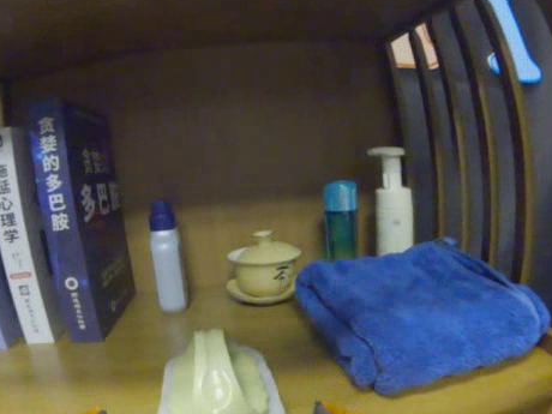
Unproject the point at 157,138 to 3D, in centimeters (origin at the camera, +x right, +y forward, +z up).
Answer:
(-14.0, 45.9, 9.9)

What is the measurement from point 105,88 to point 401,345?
17.82 inches

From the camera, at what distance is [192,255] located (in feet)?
1.55

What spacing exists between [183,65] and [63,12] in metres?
0.18

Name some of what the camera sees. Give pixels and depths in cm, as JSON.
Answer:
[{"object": "saucer", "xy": [249, 299], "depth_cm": 39.1}, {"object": "teal bottle", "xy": [341, 219], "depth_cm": 42.0}, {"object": "blue cap", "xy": [163, 215], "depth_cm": 39.3}, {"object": "wooden counter", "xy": [10, 394], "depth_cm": 21.2}, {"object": "white pump bottle", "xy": [394, 203], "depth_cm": 42.4}, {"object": "folded blue towel", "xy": [419, 311], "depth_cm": 24.0}]

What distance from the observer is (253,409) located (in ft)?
0.56

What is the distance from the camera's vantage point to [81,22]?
12.65 inches

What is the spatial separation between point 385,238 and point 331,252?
0.211 ft

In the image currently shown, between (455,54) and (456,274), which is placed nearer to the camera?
(456,274)

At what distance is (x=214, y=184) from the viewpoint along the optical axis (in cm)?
47.3

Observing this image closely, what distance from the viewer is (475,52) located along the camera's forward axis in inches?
12.80

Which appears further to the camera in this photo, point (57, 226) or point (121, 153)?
point (121, 153)

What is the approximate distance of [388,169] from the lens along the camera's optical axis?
0.43m

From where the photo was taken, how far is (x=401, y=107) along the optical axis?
1.542 ft

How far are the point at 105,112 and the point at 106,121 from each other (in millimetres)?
26

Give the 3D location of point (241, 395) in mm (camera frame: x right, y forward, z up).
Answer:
(-14, 171, -105)

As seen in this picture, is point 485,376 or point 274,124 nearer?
point 485,376

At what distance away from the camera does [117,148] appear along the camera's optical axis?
452 mm
